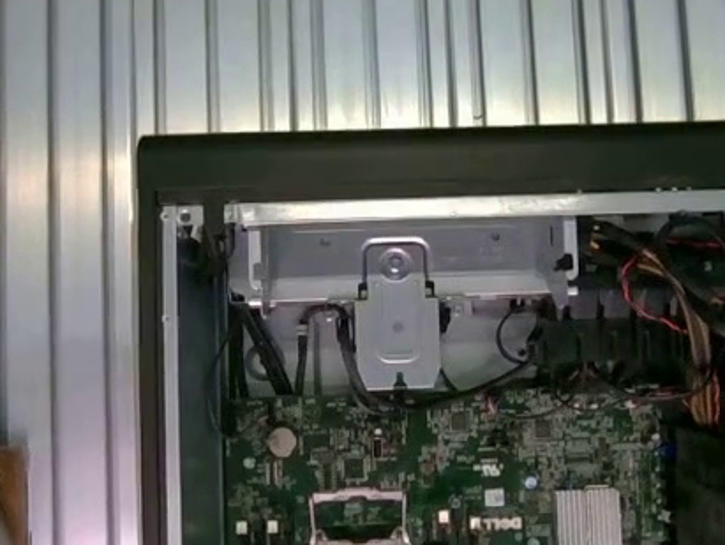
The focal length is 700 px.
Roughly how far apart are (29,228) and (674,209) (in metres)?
0.440

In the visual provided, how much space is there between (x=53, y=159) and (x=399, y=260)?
0.288 m

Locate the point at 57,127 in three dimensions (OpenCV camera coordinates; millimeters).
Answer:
(-229, -108, 531)

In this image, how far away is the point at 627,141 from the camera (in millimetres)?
348

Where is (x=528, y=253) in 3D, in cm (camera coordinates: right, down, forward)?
(9.8, -1.1, 41.2)

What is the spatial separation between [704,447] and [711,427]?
0.043 ft

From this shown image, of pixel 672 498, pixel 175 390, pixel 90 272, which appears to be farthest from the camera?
pixel 90 272

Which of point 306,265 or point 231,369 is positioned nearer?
point 306,265

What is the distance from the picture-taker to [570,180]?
1.137 feet

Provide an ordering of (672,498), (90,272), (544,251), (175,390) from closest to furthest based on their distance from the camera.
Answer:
(175,390) → (544,251) → (672,498) → (90,272)

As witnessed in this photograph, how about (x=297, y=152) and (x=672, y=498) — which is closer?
(x=297, y=152)

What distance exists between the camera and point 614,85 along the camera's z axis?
0.532 m

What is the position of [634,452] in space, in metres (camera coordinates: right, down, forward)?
(0.190, 0.126, 0.481)

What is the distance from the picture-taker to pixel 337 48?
1.761 ft

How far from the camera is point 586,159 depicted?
348 mm

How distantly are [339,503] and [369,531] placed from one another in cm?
2.8

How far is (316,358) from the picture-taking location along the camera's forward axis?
0.502m

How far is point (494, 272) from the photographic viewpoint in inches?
16.22

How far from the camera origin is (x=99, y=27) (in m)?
0.540

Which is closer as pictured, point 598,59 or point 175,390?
point 175,390

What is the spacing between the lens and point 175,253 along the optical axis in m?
0.346

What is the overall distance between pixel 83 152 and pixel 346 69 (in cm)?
20.6

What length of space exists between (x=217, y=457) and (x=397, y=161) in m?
0.246
